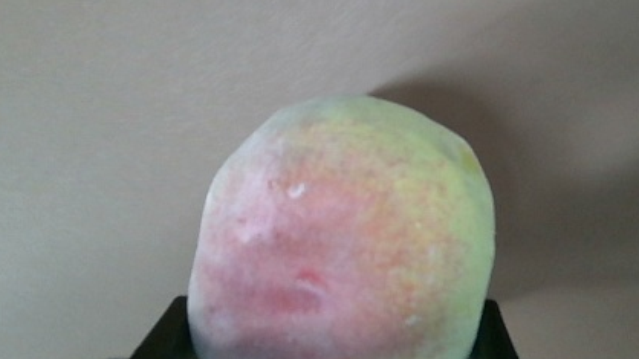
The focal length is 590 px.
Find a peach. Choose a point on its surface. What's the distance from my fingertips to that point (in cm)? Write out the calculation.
Where the fingertips would meet: pixel (339, 324), depth ≈ 16.4 cm
Peach: pixel (346, 252), depth ≈ 12.0 cm
Ahead = object depth - fingertip depth = 12.0 - 16.4 = -4.4 cm
Right of the fingertips ≈ 0.4 cm
Down from the fingertips ≈ -3.1 cm
Distance = sqrt(ahead^2 + right^2 + down^2) = sqrt((-4.4)^2 + 0.4^2 + (-3.1)^2) = 5.4 cm
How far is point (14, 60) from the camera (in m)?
0.230
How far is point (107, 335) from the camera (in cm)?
24.1
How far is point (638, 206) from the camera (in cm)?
18.7
